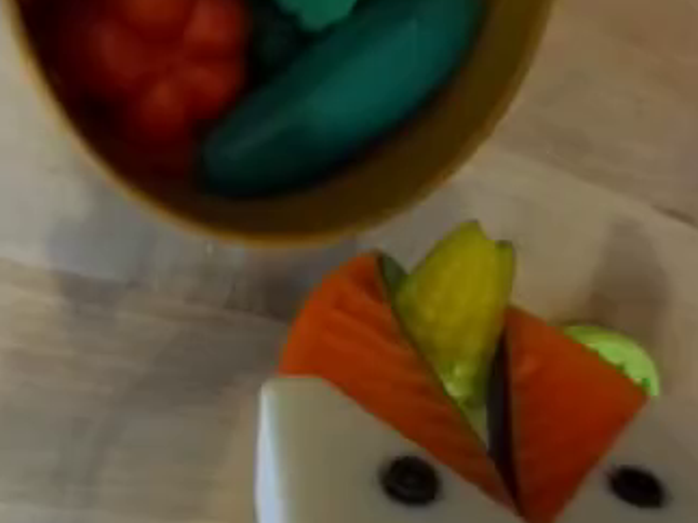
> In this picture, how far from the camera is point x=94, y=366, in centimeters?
Close to 28.4 cm.
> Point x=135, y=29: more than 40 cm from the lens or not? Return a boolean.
false
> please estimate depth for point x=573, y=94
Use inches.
Roughly 14.1 in.
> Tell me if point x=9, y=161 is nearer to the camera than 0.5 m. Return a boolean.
true
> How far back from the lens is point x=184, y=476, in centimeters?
Somewhere near 30.7 cm.
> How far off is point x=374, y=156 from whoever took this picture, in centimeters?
It's 25.1 cm away.
